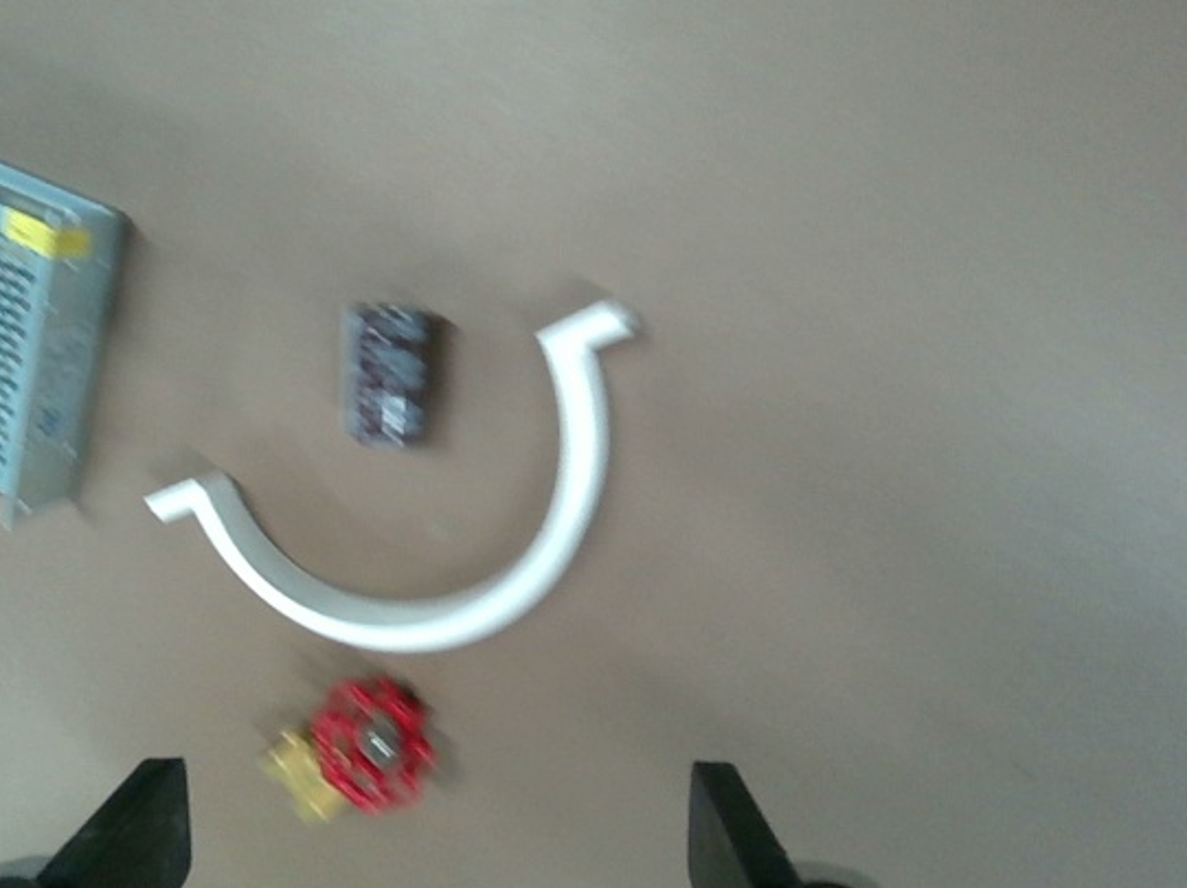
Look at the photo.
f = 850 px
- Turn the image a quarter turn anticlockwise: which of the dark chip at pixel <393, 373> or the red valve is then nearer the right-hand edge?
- the red valve
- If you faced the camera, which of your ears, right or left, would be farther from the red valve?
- left
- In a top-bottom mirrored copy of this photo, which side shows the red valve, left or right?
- left
